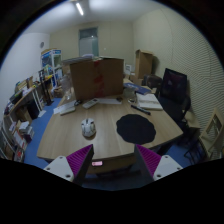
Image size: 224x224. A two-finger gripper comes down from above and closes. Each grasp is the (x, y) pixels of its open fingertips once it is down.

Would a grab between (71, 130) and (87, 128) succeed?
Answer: No

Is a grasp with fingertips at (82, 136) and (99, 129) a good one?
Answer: No

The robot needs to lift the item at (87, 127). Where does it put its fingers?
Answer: [[80, 129], [97, 126]]

